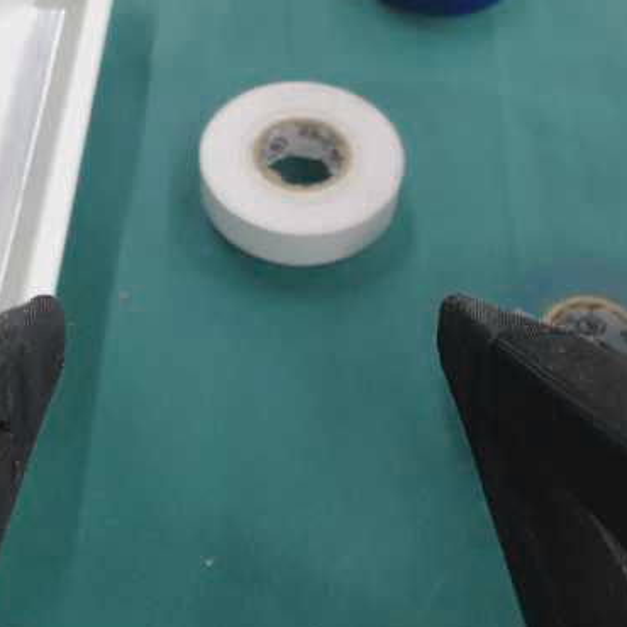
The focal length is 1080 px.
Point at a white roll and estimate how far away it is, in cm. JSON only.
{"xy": [300, 158], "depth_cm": 41.9}
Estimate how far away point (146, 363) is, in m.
0.369
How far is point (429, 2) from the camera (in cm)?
47.1
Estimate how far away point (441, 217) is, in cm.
41.0
